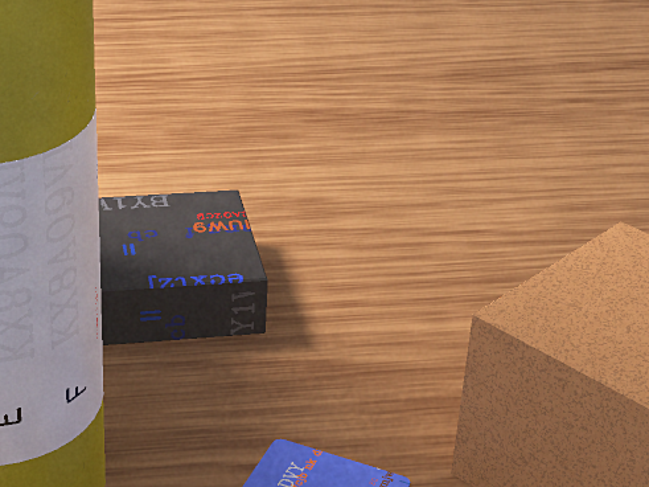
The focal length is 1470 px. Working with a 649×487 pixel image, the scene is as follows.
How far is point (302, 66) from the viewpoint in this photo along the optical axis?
831 mm

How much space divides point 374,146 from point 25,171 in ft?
1.16

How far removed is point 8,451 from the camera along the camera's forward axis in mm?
469

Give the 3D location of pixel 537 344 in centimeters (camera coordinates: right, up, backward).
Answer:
(7.0, -3.3, -49.0)

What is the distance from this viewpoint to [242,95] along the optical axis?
79.6 centimetres

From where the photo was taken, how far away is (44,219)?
43.2 centimetres

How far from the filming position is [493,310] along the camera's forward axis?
1.659 ft

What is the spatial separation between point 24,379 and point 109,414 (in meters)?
0.10

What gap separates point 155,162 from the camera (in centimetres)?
72.8

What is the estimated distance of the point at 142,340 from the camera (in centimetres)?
59.8

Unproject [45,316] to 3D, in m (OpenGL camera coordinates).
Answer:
(-0.086, -0.023, -0.450)

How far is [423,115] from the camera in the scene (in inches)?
31.02

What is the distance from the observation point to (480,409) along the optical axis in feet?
1.70

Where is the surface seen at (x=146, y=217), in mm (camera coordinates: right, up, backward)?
(-77, 11, -629)
